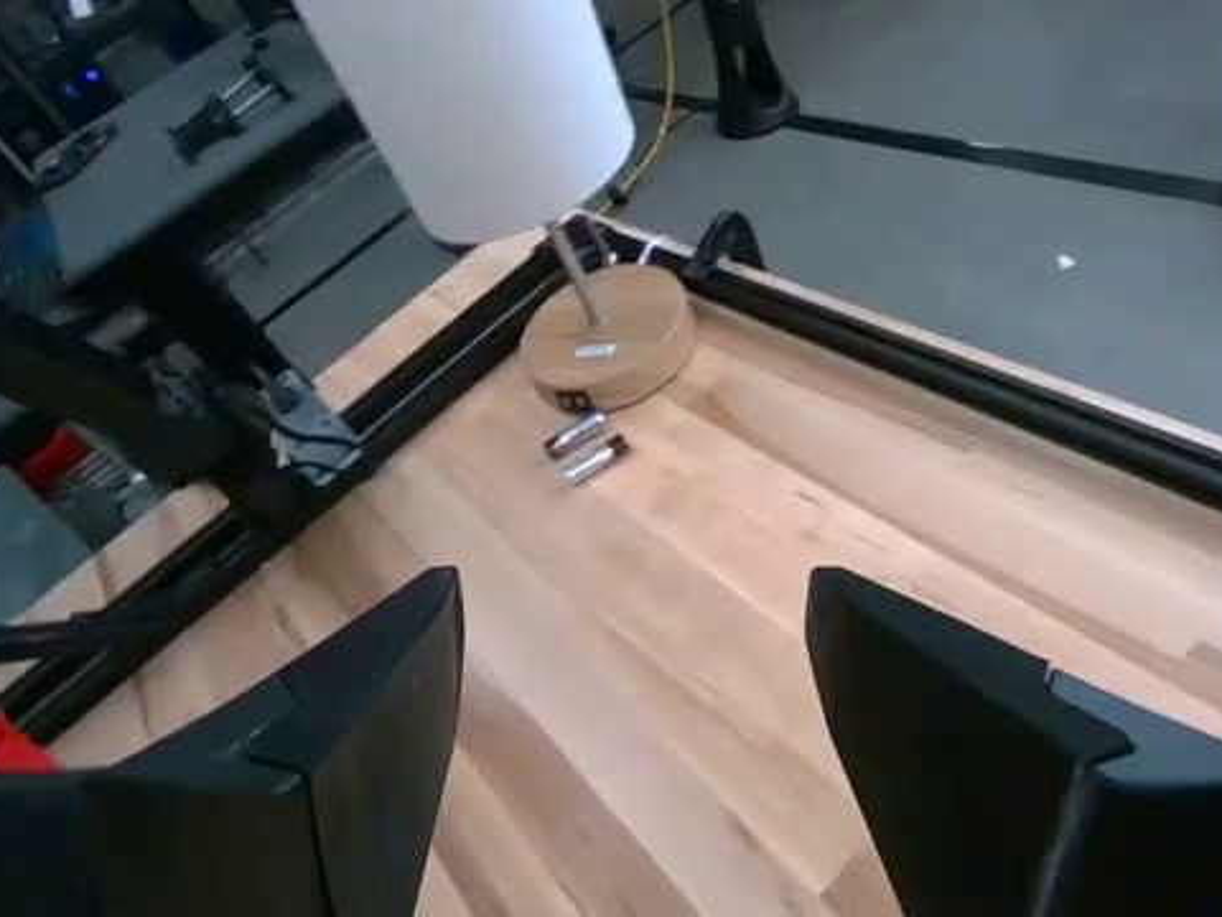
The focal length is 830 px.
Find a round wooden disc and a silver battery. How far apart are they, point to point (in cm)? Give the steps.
Round wooden disc: pixel (609, 360), depth ≈ 62.2 cm
Silver battery: pixel (568, 441), depth ≈ 61.0 cm
Difference in the image plane ≈ 6.8 cm
Depth difference = 62.2 − 61.0 = 1.2 cm
Distance = √(difference in the image plane² + depth difference²) = √(6.8² + 1.2²) = 6.9 cm
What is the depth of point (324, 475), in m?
0.688
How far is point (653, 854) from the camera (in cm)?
40.9
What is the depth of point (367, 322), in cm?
266.9
